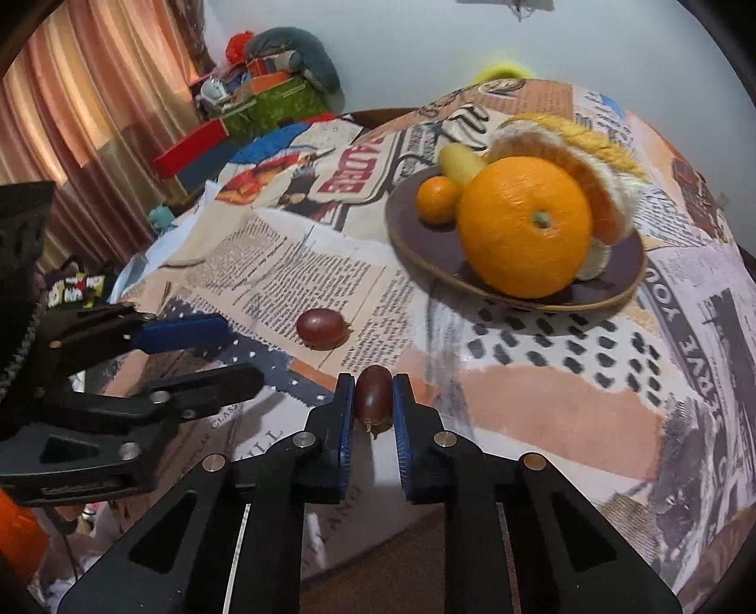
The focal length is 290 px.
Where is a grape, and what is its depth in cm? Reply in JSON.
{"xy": [373, 402], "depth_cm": 11.3}
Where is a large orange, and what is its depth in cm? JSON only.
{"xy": [525, 232], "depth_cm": 9.9}
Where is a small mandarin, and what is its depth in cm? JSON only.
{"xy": [436, 199], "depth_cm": 17.6}
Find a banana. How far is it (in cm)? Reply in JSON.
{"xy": [460, 163], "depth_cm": 18.7}
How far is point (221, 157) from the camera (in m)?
0.846
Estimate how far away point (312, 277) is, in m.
0.185
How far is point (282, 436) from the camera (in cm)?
12.4
